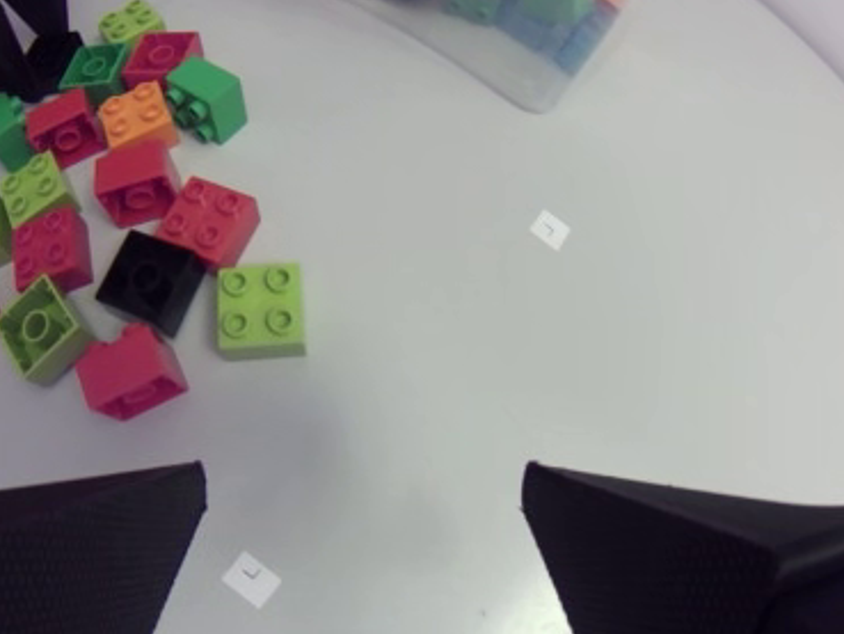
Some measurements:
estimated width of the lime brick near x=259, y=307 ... 1.3 inches.
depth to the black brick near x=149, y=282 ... 7.4 inches.
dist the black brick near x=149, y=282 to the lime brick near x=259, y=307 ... 1.8 inches.
